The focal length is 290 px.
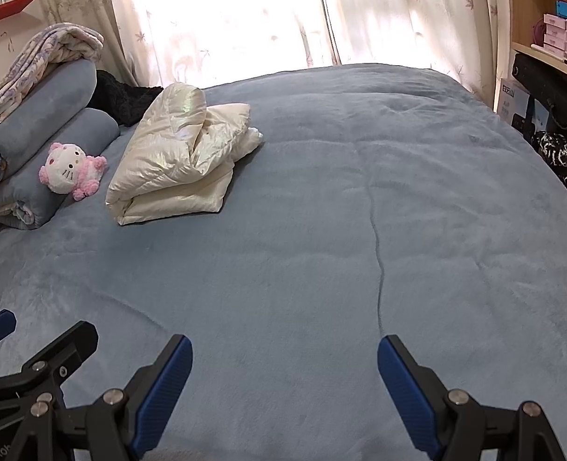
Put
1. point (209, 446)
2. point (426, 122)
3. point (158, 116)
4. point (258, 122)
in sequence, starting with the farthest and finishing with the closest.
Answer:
point (258, 122) → point (426, 122) → point (158, 116) → point (209, 446)

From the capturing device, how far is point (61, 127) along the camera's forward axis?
31.78 inches

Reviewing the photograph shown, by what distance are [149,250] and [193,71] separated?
1.20m

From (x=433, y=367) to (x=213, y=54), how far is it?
5.039ft

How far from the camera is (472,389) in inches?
9.46

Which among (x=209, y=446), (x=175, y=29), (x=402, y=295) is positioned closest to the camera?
(x=209, y=446)

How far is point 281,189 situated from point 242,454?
0.46m

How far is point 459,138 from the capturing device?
61.3 cm

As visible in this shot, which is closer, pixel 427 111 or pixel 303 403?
pixel 303 403

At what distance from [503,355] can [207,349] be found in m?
0.39

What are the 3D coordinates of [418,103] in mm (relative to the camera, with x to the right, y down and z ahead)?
(422, -415, 776)

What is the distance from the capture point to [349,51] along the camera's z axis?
1.18m

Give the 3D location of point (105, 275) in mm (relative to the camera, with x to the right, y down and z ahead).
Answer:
(-351, 80, 480)

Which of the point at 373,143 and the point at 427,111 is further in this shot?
the point at 427,111

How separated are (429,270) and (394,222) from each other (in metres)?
0.11

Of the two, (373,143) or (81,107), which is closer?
(373,143)

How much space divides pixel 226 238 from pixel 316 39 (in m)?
1.19

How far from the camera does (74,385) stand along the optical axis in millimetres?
309

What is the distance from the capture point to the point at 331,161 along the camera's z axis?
60.6 centimetres

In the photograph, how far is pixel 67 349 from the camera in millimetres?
106

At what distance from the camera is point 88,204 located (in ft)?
2.35

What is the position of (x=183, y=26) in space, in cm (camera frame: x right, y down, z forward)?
(-50.3, -105.8, 112.9)

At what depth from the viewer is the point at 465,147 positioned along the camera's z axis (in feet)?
1.92
